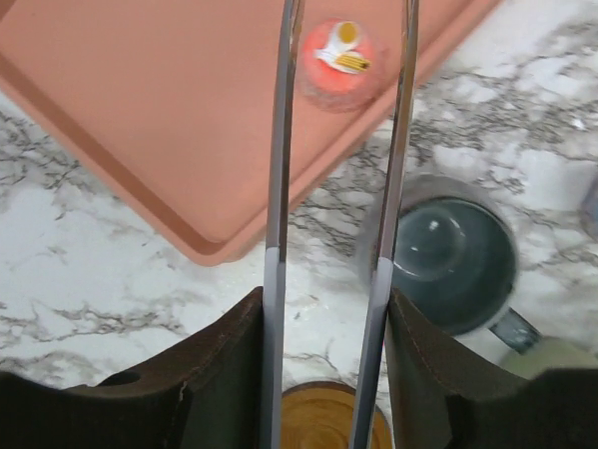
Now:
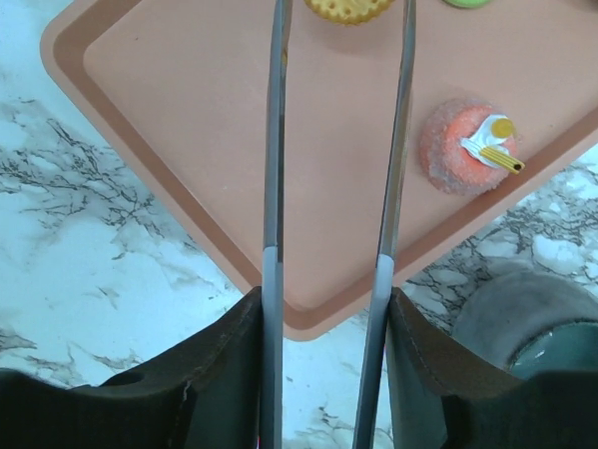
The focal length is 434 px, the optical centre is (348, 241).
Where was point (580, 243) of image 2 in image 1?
[481, 148]
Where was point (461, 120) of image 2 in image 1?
[315, 34]
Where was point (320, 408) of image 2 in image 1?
hidden
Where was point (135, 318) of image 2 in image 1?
[83, 271]
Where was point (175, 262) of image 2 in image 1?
[108, 215]
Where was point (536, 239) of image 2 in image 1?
[435, 149]
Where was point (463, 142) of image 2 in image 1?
[318, 54]
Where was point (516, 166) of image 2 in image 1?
[364, 65]
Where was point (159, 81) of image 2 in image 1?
[60, 49]
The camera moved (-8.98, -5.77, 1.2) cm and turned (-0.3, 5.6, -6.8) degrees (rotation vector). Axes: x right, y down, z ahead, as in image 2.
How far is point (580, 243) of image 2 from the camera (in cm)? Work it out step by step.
In image 1: (481, 148)
Lens distortion: small
With the camera's turn undone = (481, 148) rotated by (0.3, -5.6, 6.8) degrees = (446, 162)
Disparity in x = 446 − 580 = -134 px
Pixels from centre = 446 − 348 = 98 px
Depth = (focal length × move right − pixels from centre × move ahead) ÷ disparity = (434 × (-8.98) − 98 × 1.2) ÷ (-134) = (-3897.32 − 117.6) ÷ (-134) = -4014.92 ÷ (-134) = 30.0 cm
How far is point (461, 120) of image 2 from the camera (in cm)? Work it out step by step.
In image 1: (315, 34)
Lens distortion: small
With the camera's turn undone = (315, 34) rotated by (0.3, -5.6, 6.8) degrees = (297, 24)
Disparity in x = 297 − 461 = -164 px
Pixels from centre = 297 − 348 = -51 px
Depth = (focal length × move right − pixels from centre × move ahead) ÷ disparity = (434 × (-8.98) − (-51) × 1.2) ÷ (-164) = (-3897.32 − (-61.2)) ÷ (-164) = -3836.12 ÷ (-164) = 23.4 cm
